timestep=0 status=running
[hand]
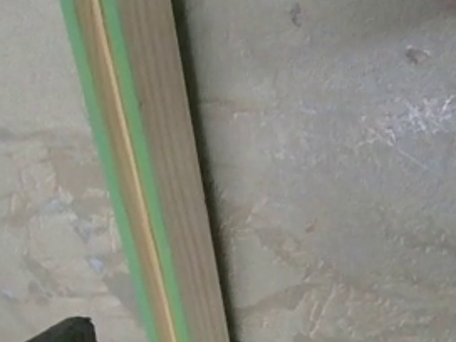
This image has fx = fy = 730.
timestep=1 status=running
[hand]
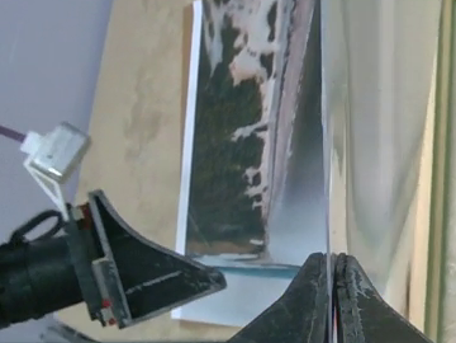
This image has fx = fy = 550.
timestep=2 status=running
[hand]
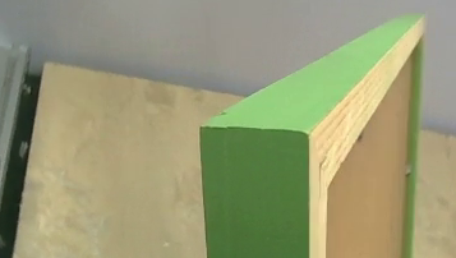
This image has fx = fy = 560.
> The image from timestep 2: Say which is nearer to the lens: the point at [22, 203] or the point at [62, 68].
It's the point at [22, 203].
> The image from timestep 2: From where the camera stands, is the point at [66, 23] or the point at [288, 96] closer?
Closer: the point at [288, 96]
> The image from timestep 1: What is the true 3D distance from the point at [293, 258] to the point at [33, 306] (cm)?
Somewhere around 23.2 centimeters.
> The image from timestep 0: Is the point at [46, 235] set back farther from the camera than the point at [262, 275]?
Yes.
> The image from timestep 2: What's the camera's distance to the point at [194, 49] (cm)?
It's 78.3 centimeters away.
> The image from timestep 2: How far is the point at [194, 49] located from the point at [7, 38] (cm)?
Roughly 23.7 centimeters.
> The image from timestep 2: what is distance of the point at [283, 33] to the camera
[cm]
Close to 78.4 centimeters.
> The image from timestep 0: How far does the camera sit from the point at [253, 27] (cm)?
The point at [253, 27] sits about 18.3 centimeters away.
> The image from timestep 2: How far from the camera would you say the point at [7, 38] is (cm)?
74.6 centimeters, roughly.
